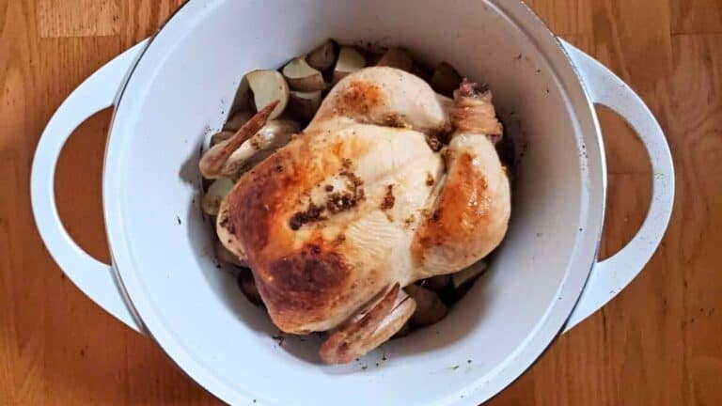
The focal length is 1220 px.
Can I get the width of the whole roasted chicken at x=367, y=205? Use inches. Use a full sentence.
The physical width of the whole roasted chicken at x=367, y=205 comes out to 6.9 inches.
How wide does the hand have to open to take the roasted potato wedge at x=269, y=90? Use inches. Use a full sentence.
A grasp on the roasted potato wedge at x=269, y=90 requires a jaw opening of about 1.3 inches.
